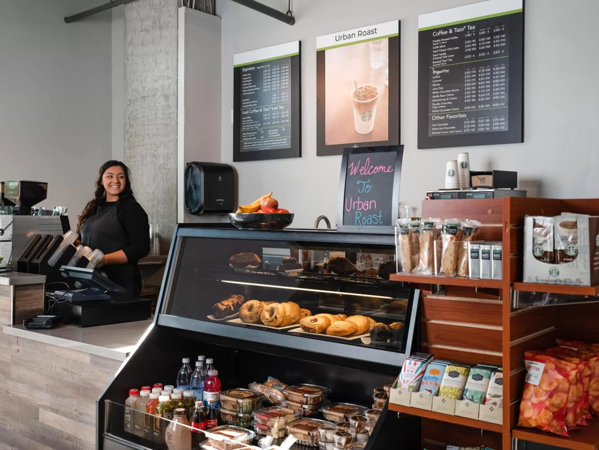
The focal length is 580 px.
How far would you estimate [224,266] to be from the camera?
8.28 ft

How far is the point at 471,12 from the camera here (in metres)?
4.05

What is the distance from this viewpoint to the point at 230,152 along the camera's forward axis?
5.63m

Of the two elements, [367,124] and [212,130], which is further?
[212,130]

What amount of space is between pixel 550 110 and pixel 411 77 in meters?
1.06

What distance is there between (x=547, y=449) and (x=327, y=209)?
3356 millimetres

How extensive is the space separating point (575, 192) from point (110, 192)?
3226mm

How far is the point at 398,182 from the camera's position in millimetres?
2224

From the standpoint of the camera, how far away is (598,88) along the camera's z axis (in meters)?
3.65

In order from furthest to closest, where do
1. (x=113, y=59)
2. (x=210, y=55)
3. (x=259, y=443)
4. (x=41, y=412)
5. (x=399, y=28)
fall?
(x=113, y=59)
(x=210, y=55)
(x=399, y=28)
(x=41, y=412)
(x=259, y=443)

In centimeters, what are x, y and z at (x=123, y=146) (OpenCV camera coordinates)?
(-195, -87, 647)

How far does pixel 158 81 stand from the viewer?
18.4 feet

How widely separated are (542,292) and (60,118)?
18.7 feet

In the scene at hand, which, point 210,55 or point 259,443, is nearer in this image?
point 259,443

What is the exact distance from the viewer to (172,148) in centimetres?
549

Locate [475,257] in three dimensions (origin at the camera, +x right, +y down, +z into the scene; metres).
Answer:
(0.50, 0.09, 1.65)

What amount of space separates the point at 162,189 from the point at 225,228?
3.29 metres

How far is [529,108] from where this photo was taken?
12.8 ft

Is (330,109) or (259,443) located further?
(330,109)

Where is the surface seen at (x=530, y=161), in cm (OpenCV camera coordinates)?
(155, -43, 390)

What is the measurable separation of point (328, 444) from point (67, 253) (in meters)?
2.15

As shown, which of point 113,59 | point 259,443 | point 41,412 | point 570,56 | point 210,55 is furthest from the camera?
point 113,59

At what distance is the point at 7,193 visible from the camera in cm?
409
